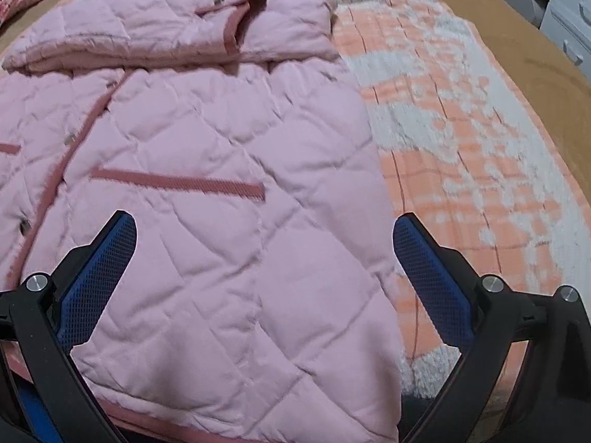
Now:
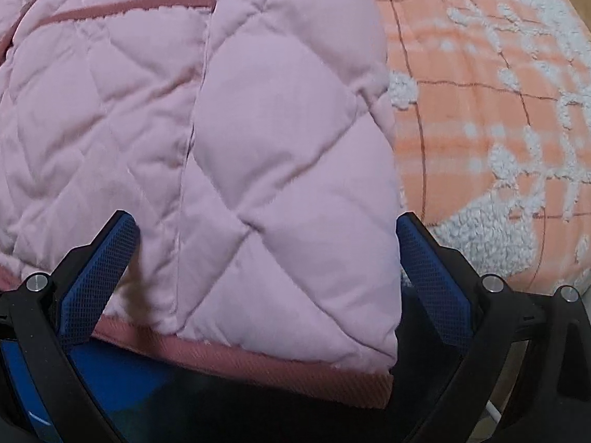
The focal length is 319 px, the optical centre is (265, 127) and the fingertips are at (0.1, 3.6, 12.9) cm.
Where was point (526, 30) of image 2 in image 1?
[507, 185]
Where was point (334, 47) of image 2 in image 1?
[359, 243]
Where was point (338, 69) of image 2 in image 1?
[361, 258]
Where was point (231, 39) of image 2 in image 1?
[281, 230]
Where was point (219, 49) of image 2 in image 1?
[272, 239]
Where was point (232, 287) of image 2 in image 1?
[291, 406]
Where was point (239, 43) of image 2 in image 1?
[288, 235]
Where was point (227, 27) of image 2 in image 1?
[277, 220]
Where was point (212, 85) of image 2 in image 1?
[270, 270]
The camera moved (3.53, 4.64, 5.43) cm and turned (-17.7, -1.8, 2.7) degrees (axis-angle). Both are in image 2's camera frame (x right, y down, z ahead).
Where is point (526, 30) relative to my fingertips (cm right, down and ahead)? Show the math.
Match in image 1: (507, 185)
Lens distortion: too large to triangulate
Depth by eye ≈ 17.4 cm
Right of the camera ≈ 20.0 cm
Down from the camera ≈ -7.4 cm
Offset = (right, down, depth) - fingertips = (20.0, -7.4, 17.4) - (0.1, 3.6, 12.9) = (19.9, -11.0, 4.5) cm
Between the fingers? no
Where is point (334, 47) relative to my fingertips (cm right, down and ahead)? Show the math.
Match in image 1: (359, 243)
Lens distortion: too large to triangulate
Depth by eye ≈ 13.9 cm
Right of the camera = (x - centre x) · depth / focal length = (334 - 265) · 13.9 / 319 = 3.0 cm
Down from the camera = (y - centre y) · depth / focal length = (47 - 127) · 13.9 / 319 = -3.5 cm
Offset = (right, down, depth) - fingertips = (3.0, -3.5, 13.9) - (0.1, 3.6, 12.9) = (2.9, -7.1, 1.0) cm
Between the fingers? no
